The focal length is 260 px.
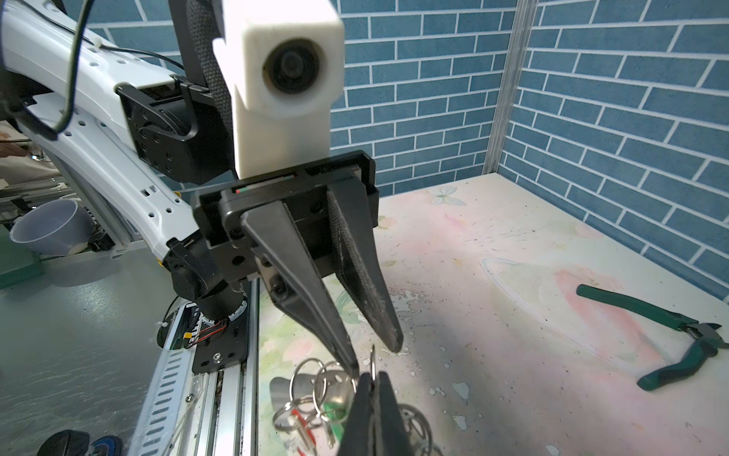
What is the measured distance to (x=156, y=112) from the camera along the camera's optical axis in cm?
18.8

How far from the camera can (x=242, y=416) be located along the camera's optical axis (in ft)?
1.068

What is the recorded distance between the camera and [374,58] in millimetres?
588

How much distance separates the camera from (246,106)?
96 millimetres

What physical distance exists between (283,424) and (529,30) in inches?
36.39

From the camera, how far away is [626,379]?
328 mm

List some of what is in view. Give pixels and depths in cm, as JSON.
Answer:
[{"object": "red tag", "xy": [303, 424], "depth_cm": 30.7}]

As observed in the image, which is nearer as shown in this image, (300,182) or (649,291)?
(300,182)

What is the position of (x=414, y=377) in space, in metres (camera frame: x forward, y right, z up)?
(0.342, 0.058, -0.173)

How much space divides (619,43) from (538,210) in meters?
0.324

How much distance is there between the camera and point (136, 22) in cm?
44.1

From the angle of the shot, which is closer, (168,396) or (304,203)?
(304,203)

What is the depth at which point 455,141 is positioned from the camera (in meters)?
0.773

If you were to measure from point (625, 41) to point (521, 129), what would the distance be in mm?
261

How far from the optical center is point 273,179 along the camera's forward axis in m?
0.139

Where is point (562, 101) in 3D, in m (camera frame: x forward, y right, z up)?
(0.609, 0.454, 0.306)

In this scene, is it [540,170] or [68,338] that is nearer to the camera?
[68,338]

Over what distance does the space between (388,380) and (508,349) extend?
0.355m
